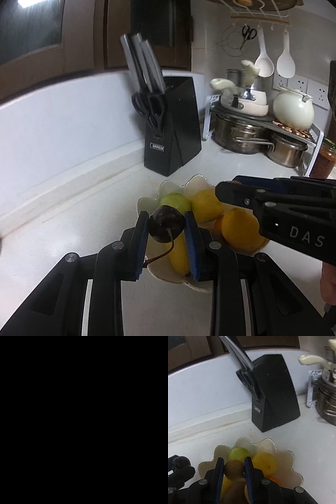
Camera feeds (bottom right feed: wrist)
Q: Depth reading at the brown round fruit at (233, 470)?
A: Approximately 4.1 inches.
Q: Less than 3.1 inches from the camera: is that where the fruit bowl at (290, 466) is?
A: no
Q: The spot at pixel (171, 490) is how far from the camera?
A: Its depth is about 2.0 inches.
